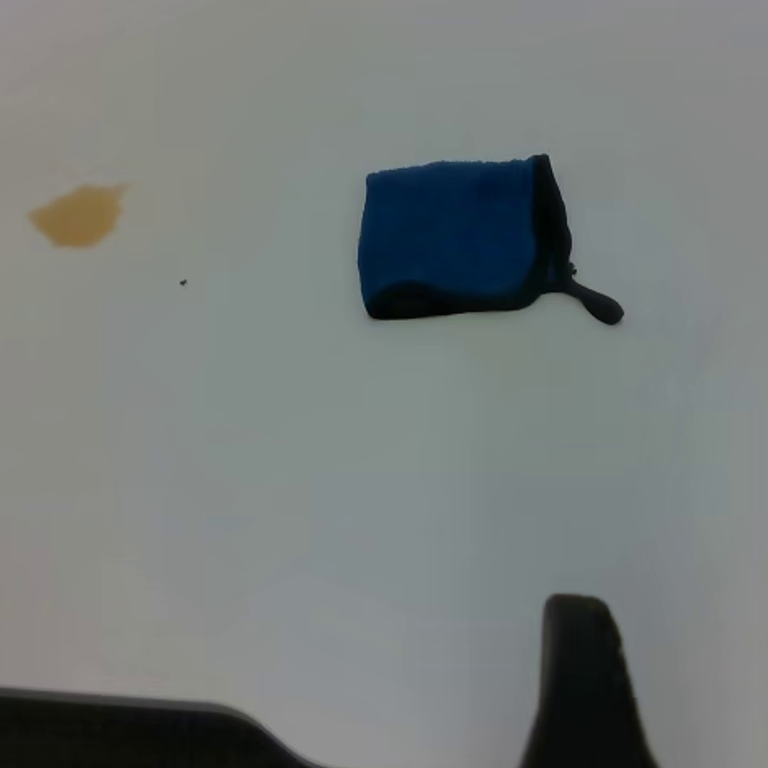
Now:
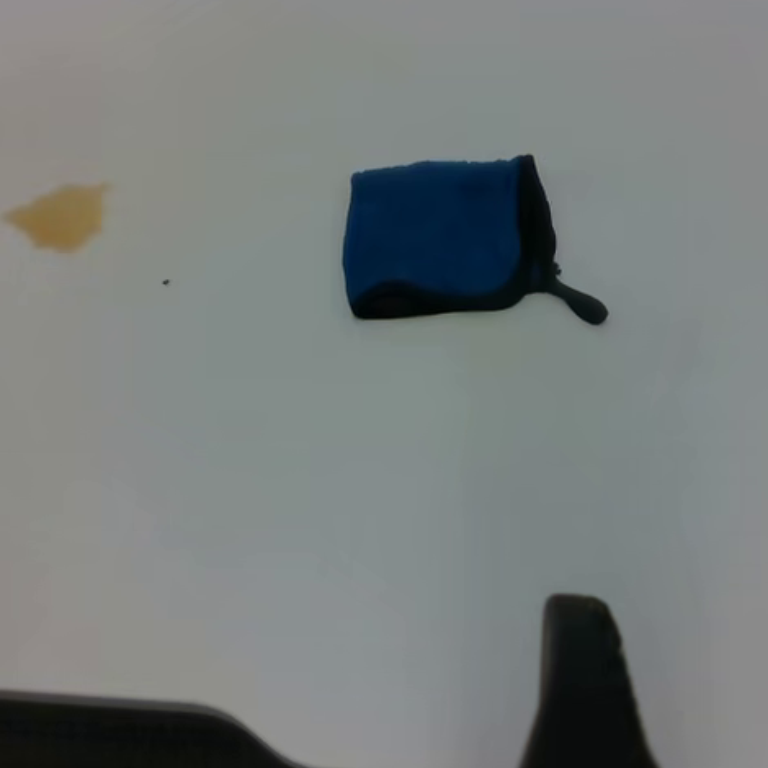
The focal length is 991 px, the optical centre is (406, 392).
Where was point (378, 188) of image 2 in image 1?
[393, 189]
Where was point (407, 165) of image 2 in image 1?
[422, 165]
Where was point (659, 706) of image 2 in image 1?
[673, 708]
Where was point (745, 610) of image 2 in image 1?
[760, 612]
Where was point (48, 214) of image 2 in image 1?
[66, 215]
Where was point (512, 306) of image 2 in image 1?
[527, 306]
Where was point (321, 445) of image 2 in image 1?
[335, 445]
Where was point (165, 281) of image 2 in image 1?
[183, 281]
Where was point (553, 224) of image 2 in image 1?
[568, 224]
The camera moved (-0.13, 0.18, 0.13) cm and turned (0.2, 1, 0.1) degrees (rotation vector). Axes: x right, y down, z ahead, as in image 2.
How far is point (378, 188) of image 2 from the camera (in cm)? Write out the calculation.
In image 1: (393, 189)
Lens distortion: small
Without the rotation = (393, 189) rotated by (-0.2, -1, -0.1) degrees = (375, 193)
Disparity in y = 193 − 188 = 5 px, too small to triangulate
Depth by eye ≈ 61.4 cm
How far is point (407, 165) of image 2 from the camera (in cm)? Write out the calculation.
In image 1: (422, 165)
Lens distortion: small
Without the rotation = (422, 165) rotated by (-0.2, -1, -0.1) degrees = (404, 169)
Disparity in y = 169 − 165 = 4 px, too small to triangulate
Depth by eye ≈ 62.4 cm
